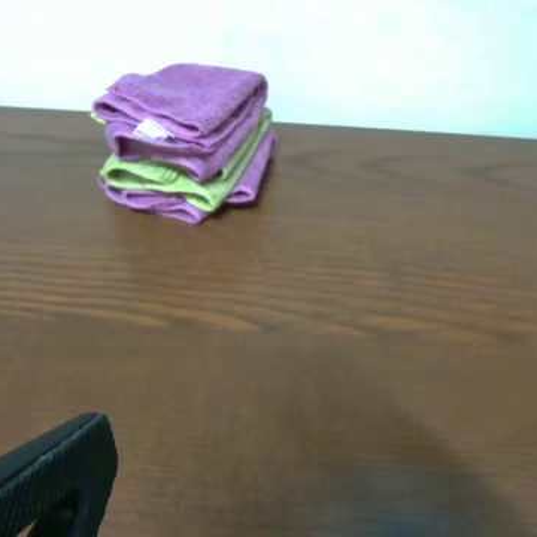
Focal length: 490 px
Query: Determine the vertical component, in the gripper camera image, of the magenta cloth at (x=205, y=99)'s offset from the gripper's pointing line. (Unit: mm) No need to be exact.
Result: Moving 23 mm up aligns it.
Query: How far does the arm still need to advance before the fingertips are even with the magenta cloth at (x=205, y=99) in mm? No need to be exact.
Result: Something like 348 mm.
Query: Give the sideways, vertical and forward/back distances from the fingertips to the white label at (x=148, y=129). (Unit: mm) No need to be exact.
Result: It needs 138 mm left, 8 mm up and 295 mm forward.
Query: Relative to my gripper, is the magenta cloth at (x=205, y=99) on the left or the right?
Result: I'm going with left.
